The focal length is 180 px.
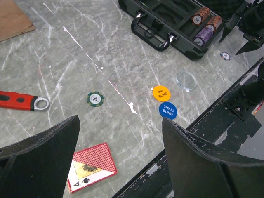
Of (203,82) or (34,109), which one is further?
(203,82)

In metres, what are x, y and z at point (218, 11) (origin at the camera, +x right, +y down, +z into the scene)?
(0.308, -0.312, 0.640)

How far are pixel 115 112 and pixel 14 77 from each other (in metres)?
0.242

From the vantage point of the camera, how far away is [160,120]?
43.9 cm

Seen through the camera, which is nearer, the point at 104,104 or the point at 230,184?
the point at 230,184

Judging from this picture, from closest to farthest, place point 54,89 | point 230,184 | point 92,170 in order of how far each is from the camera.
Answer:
1. point 230,184
2. point 92,170
3. point 54,89

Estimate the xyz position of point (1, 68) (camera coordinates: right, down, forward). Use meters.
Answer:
(-0.299, -0.070, 0.396)

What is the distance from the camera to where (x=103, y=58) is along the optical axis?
48.4 centimetres

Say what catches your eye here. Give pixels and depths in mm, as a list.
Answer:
- orange disc [161,93]: 475 mm
- green chip [95,99]: 419 mm
- deck [95,165]: 333 mm

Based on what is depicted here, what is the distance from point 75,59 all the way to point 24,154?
1.385ft

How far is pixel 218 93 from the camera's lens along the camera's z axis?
1.748ft

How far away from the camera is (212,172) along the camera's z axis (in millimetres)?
62

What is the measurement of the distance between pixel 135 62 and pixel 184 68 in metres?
0.156

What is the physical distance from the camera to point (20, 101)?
1.181 feet

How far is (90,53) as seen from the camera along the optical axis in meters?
0.481

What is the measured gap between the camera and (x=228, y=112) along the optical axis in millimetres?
503

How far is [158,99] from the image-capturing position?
46.5 cm

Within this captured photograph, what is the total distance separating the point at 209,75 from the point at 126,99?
29.0cm
